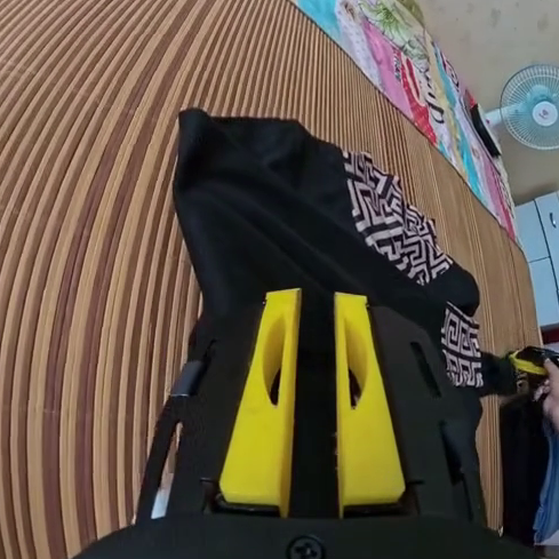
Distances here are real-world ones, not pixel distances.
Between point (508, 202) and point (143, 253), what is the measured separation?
4.547 feet

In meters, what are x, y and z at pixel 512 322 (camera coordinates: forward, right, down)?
(0.723, 0.633, 0.113)

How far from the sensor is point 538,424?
49.4cm

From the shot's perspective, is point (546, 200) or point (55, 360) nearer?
point (55, 360)

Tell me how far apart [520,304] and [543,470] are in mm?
527

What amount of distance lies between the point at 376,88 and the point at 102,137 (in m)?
0.50

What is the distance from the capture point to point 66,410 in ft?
0.45

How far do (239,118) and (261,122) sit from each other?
0.02 metres

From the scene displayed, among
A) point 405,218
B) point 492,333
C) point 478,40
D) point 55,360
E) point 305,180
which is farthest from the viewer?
point 478,40

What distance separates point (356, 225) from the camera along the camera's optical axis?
1.069 ft

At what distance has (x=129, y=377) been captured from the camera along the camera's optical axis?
0.16 metres

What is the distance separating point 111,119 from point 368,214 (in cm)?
26.0

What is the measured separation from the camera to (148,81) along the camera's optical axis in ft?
0.69

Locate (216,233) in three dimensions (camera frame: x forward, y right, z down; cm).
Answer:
(20.7, -4.1, -3.0)

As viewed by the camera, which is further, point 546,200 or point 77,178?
point 546,200

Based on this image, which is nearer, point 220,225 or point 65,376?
point 65,376

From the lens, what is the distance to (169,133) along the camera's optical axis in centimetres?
21.4

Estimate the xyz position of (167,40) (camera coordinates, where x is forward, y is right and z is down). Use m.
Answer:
(0.229, -0.102, -0.206)

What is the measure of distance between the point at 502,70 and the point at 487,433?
1531 mm

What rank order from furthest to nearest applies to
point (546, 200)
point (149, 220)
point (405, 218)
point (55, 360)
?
point (546, 200) → point (405, 218) → point (149, 220) → point (55, 360)

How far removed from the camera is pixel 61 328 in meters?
0.15

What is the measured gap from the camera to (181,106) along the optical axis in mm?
225

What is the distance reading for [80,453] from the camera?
0.437 ft
